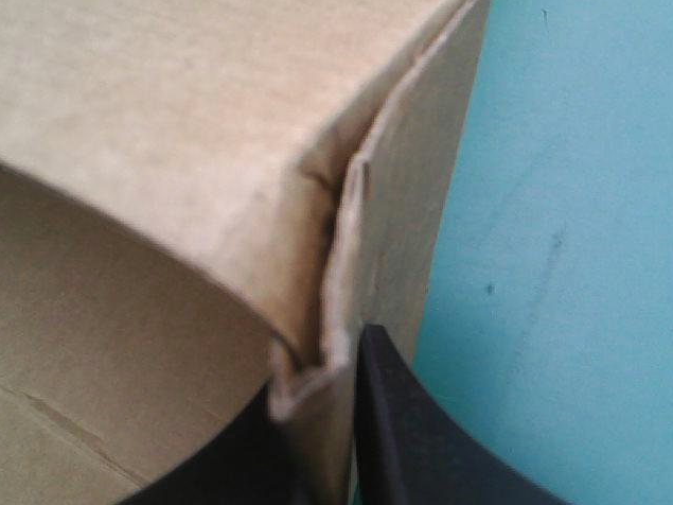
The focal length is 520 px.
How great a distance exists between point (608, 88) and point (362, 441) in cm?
24.2

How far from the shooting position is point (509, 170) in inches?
10.31

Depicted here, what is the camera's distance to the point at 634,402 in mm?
214

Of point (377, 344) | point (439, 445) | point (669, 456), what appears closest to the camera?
point (439, 445)

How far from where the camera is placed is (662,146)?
245 mm

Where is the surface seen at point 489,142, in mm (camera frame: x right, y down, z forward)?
(79, -57, 270)

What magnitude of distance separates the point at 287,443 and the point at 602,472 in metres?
0.18

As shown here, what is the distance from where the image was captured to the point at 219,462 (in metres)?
0.07

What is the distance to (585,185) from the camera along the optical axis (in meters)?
0.25

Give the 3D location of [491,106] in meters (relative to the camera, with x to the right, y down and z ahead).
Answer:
(0.083, -0.078, 0.277)

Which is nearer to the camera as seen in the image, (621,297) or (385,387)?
(385,387)

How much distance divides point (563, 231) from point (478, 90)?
3.61 inches

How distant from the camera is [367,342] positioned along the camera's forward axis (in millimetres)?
110

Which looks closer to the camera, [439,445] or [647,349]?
[439,445]

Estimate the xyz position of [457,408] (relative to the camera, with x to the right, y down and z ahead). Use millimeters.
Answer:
(52, 67, 231)

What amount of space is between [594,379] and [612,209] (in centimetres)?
7.8

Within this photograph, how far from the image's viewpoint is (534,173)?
0.26 meters

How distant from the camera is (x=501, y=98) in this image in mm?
278

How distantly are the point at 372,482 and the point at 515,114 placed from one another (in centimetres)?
23.4

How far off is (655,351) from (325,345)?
18.9cm

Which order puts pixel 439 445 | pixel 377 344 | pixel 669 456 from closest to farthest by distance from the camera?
pixel 439 445 → pixel 377 344 → pixel 669 456

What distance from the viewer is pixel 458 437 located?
0.255 ft

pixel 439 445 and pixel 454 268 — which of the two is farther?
pixel 454 268
